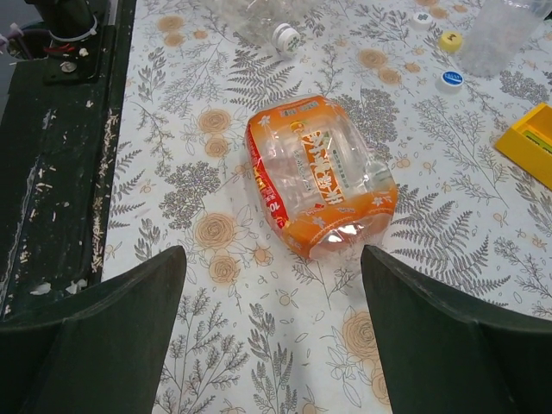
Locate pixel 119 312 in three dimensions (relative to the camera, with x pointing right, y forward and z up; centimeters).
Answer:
(-4.1, 8.8, -2.7)

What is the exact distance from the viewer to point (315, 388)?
0.27m

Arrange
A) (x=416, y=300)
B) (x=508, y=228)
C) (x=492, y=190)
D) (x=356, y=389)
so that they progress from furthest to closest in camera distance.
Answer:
(x=492, y=190) → (x=508, y=228) → (x=356, y=389) → (x=416, y=300)

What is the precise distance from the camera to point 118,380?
0.09m

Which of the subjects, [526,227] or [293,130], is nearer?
[293,130]

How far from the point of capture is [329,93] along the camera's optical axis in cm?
43.3

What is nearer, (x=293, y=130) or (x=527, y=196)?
(x=293, y=130)

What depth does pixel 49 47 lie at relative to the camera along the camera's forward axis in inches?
18.44

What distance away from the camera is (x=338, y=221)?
0.28 m

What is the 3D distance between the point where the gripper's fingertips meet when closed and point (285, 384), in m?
0.17

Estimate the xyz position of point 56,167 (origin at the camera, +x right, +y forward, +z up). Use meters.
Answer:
(-0.250, 0.382, 0.049)

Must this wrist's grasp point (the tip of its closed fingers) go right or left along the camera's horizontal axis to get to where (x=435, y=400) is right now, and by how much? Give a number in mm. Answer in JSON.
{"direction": "right", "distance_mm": 40}

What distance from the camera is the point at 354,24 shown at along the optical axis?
505 mm

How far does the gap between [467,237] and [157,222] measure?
12.27 inches

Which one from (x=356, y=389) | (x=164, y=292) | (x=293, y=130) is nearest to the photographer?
(x=164, y=292)

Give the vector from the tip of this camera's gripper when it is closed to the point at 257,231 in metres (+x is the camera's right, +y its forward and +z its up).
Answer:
(-0.017, 0.189, -0.002)

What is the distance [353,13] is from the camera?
0.52 m

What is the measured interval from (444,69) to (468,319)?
1.570 ft

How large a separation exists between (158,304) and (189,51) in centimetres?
44.7

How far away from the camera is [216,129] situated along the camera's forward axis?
1.324ft

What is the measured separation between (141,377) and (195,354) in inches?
7.70

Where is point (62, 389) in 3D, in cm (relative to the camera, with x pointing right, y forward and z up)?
(-4.2, 6.6, -3.5)

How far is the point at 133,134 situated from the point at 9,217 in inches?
6.08

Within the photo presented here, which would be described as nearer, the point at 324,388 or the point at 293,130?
the point at 324,388

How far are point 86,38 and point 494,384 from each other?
583mm

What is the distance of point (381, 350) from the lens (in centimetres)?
12.2

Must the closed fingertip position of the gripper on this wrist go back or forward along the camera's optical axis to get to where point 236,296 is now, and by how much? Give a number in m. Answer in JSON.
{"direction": "forward", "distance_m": 0.158}
